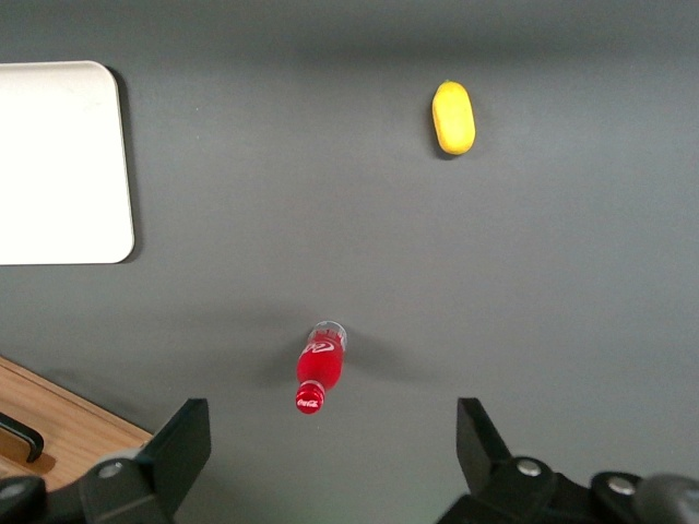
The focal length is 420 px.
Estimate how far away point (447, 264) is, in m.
0.58
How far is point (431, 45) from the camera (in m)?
0.54
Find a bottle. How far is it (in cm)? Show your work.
Pixel: (319, 368)
Opposite edges: (298, 360), (340, 374)
Size in the image = √((340 − 298)² + (374 − 360)²) = 44 px
Physical size ≈ 5.0 cm
Distance = focal length × physical size / size in the image = 420 × 5.0 / 44 = 47.7 cm
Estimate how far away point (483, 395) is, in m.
0.61
